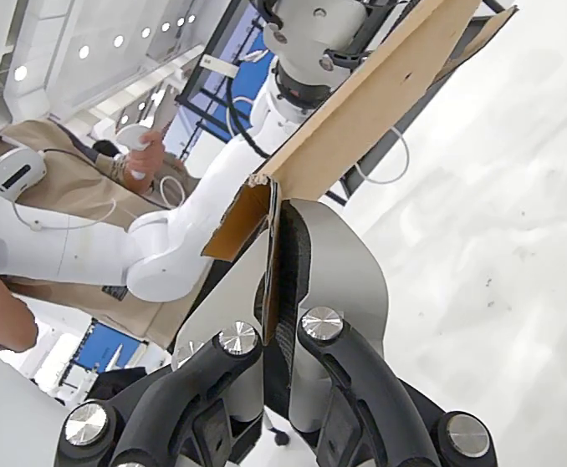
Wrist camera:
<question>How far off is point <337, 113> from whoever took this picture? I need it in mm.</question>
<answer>Around 122mm</answer>
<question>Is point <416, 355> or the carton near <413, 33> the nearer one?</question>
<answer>The carton near <413, 33></answer>
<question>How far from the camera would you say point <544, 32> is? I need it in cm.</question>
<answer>Around 43.0cm</answer>
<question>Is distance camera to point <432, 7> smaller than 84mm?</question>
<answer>No</answer>
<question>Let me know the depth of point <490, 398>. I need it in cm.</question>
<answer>Around 28.3cm</answer>
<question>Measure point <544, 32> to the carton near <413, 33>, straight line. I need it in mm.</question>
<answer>Around 434mm</answer>
